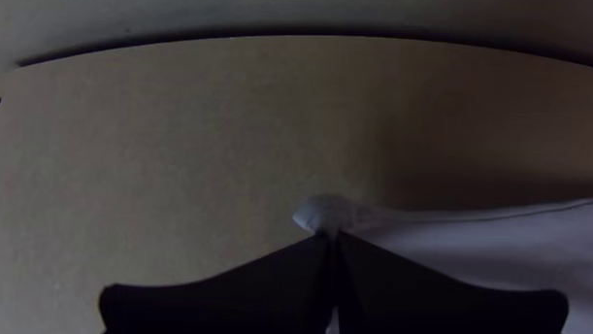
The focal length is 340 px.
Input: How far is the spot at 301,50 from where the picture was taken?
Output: Seen from the camera, the spot at 301,50 lies at a depth of 17.2 centimeters.
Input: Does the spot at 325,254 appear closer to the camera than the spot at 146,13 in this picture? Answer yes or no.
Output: yes
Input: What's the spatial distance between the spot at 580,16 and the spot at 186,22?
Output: The spot at 580,16 and the spot at 186,22 are 24.8 centimeters apart.
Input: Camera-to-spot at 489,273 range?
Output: Looking through the camera, the spot at 489,273 is about 13.5 centimeters away.
